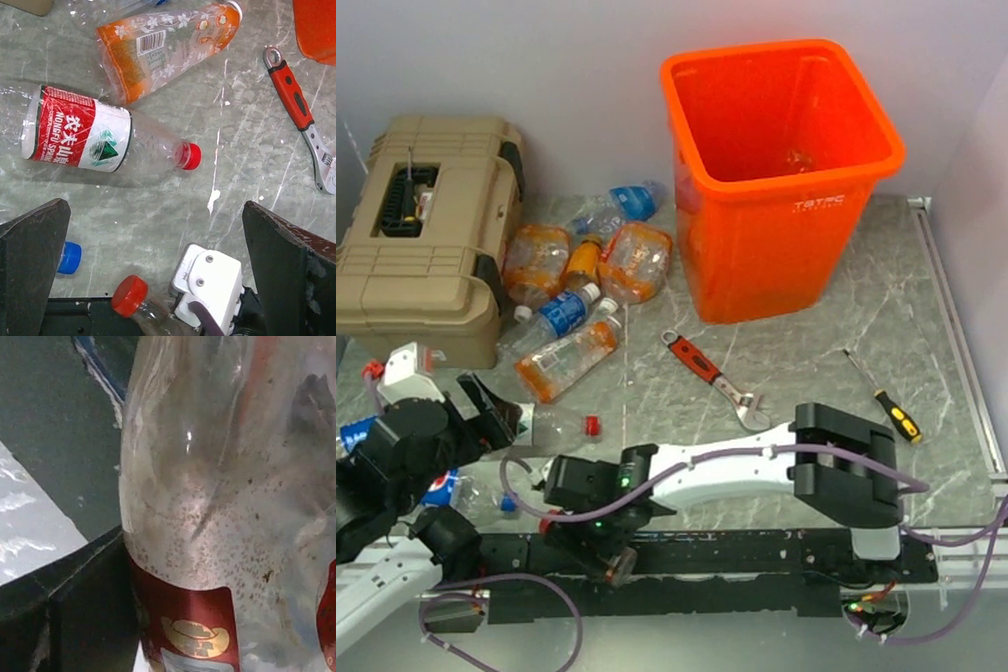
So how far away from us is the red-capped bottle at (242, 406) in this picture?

9.3 centimetres

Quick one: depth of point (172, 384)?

9.5 centimetres

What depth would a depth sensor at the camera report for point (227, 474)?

9.6 centimetres

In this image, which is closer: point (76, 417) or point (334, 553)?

Point (334, 553)

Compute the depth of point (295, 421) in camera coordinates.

9.4 centimetres

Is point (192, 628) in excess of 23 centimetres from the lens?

No

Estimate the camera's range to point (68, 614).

9.3 centimetres

